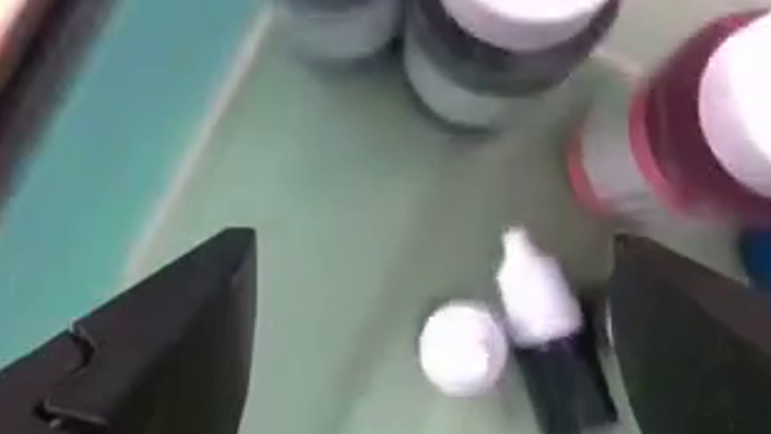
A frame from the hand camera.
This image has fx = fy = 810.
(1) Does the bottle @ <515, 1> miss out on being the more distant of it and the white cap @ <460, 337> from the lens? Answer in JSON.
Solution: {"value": "yes"}
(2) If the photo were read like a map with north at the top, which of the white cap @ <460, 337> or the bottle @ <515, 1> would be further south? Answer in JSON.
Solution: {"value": "the white cap"}
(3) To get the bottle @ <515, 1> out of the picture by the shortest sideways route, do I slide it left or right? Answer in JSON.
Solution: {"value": "right"}
